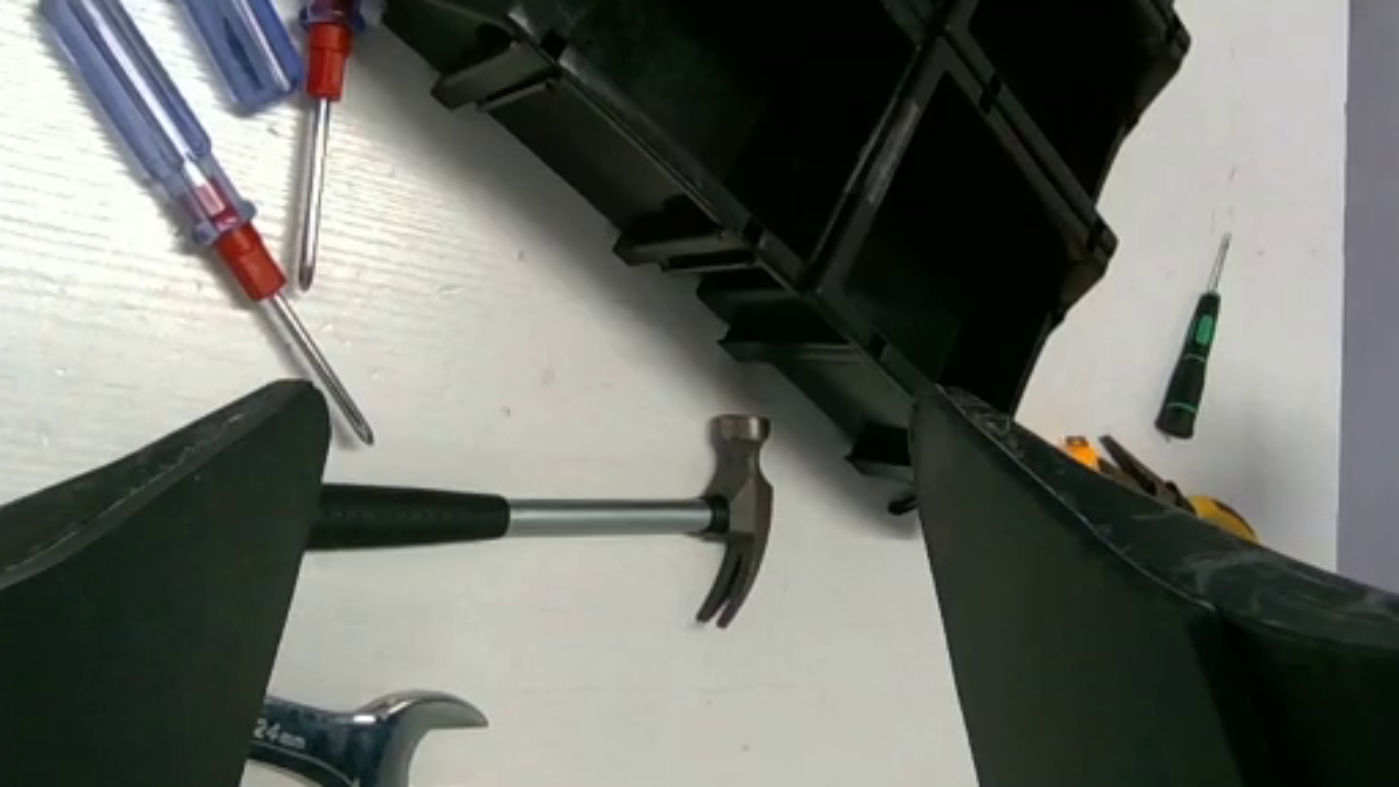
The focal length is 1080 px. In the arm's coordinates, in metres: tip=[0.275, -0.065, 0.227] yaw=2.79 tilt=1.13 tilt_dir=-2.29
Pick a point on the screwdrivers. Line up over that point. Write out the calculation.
Screwdrivers: pixel (182, 154)
Spot straight below the gripper: (199, 413)
Gap right in the image ≈ -0.013 m
Gap up in the image ≈ 0.073 m
Image right, in the arm's axes = (cos(yaw), sin(yaw)) = (cos(2.79), sin(2.79)) = (-0.939, 0.344)
Image up, in the arm's axes = (-sin(yaw), cos(yaw)) = (-0.344, -0.939)
Move = gap right × image right + gap up × image up = -0.013 × (-0.939, 0.344) + 0.073 × (-0.344, -0.939) = (-0.013, -0.073) m
Goal = tip + move = (0.275, -0.065) + (-0.013, -0.073) = (0.262, -0.138) m
Distance to move = √((-0.013)² + (-0.073)²) = 0.074 m
Lined up before the move (within 0.02 m)? 0.074 ≥ 0.02, so no
